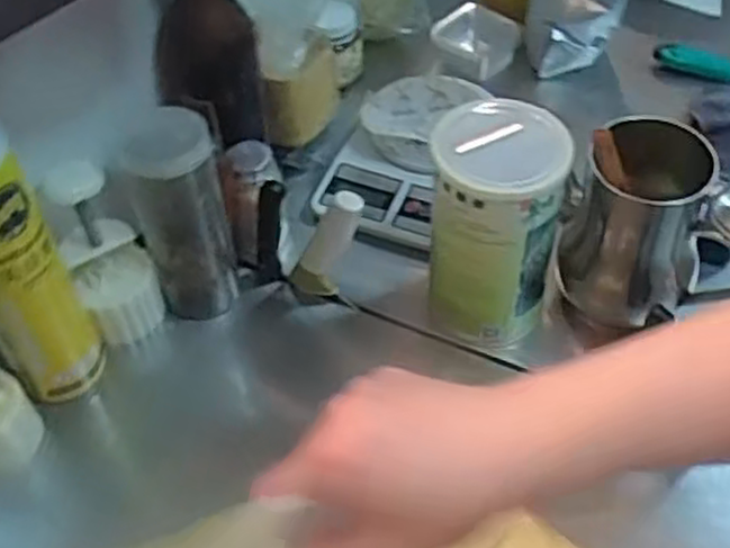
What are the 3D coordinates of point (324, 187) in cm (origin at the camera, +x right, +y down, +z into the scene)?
(-3.9, -8.5, 81.7)

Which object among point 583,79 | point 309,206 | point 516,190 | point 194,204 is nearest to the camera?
point 516,190

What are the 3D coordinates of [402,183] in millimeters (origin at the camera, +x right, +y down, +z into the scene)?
(37, -89, 821)

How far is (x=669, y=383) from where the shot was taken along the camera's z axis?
0.35 meters

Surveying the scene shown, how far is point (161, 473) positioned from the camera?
821 mm

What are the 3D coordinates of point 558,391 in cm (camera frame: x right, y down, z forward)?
(8.4, 5.0, 35.6)

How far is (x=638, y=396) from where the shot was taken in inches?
13.75

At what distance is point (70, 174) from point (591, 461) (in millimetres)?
432

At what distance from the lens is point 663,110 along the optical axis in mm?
920

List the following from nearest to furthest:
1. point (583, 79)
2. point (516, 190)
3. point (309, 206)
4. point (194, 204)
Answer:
point (516, 190)
point (194, 204)
point (309, 206)
point (583, 79)

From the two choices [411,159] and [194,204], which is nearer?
[194,204]

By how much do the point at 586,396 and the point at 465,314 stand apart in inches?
14.37

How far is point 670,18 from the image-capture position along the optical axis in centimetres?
95.4

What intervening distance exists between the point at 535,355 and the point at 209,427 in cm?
32.5

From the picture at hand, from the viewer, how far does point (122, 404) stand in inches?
30.60

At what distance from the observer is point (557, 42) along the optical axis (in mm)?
890

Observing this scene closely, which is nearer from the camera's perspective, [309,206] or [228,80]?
[228,80]

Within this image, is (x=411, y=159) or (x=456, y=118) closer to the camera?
(x=456, y=118)

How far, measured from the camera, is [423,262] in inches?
31.33

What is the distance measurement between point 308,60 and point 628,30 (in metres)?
0.39

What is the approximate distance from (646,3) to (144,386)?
2.303ft

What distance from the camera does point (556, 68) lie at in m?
0.92

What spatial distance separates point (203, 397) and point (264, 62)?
12.66 inches
